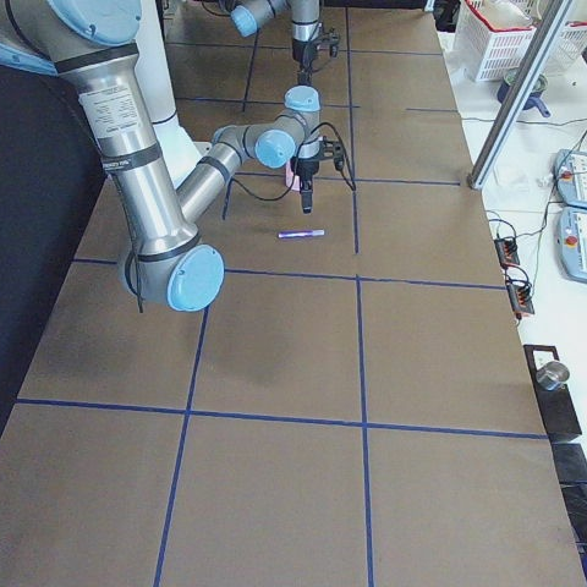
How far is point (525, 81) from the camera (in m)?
1.133
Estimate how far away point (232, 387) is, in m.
1.058
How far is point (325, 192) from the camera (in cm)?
143.1
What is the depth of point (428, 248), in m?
1.301
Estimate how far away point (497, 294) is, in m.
1.210
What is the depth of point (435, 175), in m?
1.480
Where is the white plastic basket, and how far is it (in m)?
(493, 38), 1.805 m
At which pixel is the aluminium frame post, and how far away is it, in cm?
(509, 121), 123.6 cm
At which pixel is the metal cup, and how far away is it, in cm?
(553, 374), 109.2 cm
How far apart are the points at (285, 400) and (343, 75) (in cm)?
138.9
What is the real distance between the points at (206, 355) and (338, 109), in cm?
110.1
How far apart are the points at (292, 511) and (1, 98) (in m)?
1.097
